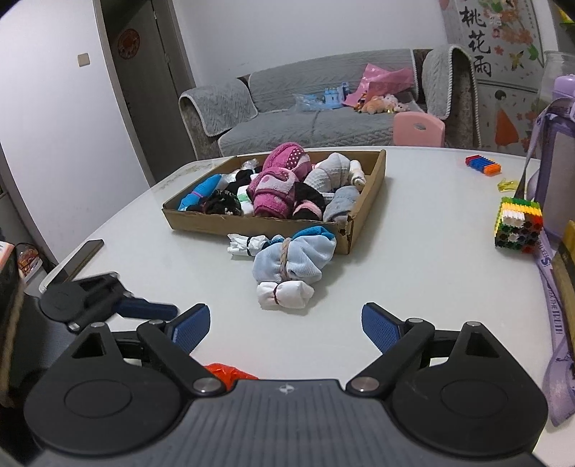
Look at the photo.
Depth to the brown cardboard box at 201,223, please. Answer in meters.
0.367 meters.
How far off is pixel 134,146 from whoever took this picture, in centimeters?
148.4 centimeters.
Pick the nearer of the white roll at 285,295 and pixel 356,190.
The white roll at 285,295.
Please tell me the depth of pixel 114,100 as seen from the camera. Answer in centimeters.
125.4 centimeters.
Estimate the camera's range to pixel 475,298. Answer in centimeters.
19.6 centimeters.
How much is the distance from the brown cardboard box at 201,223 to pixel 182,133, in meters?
2.155 meters.
